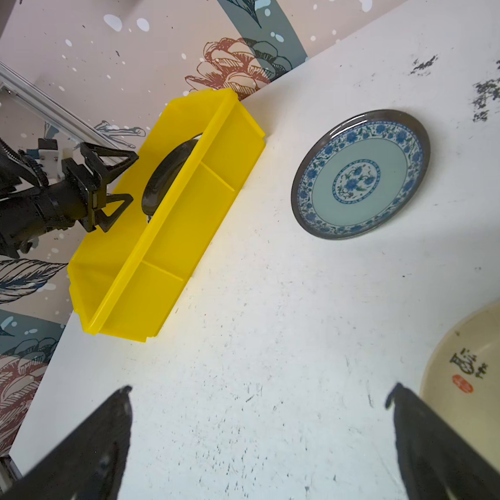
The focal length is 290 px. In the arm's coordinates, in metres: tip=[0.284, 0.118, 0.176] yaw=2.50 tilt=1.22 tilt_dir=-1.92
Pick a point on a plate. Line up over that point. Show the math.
Plate: pixel (360, 173)
Going straight down, the gripper lands at: (412, 442)
Gap right in the image ≈ 0.016 m, ignoring height (the point only appears left of the landing spot because of the viewpoint)
Gap up in the image ≈ 0.231 m
Image right, in the arm's axes = (cos(yaw), sin(yaw)) = (cos(2.50), sin(2.50)) = (-0.801, 0.598)
Image up, in the arm's axes = (-sin(yaw), cos(yaw)) = (-0.598, -0.801)
Move = gap right · image right + gap up · image up = 0.016 · (-0.801, 0.598) + 0.231 · (-0.598, -0.801) = (-0.151, -0.175) m
Goal = tip + move = (0.284, 0.118) + (-0.151, -0.175) = (0.133, -0.057) m
Length of the move = √((-0.151)² + (-0.175)²) = 0.231 m
Lined up before moving (within 0.02 m)? 0.231 ≥ 0.02, so no
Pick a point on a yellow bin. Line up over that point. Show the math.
Yellow bin: pixel (133, 265)
Going straight down, the gripper lands at: (412, 442)
Gap right in the image ≈ -0.266 m
Gap up in the image ≈ 0.182 m
Image right, in the arm's axes = (cos(yaw), sin(yaw)) = (cos(2.50), sin(2.50)) = (-0.801, 0.598)
Image up, in the arm's axes = (-sin(yaw), cos(yaw)) = (-0.598, -0.801)
Move = gap right · image right + gap up · image up = -0.266 · (-0.801, 0.598) + 0.182 · (-0.598, -0.801) = (0.104, -0.305) m
Goal = tip + move = (0.284, 0.118) + (0.104, -0.305) = (0.388, -0.187) m
Length of the move = √(0.104² + (-0.305)²) = 0.322 m
Lined up before moving (within 0.02 m)? 0.322 ≥ 0.02, so no
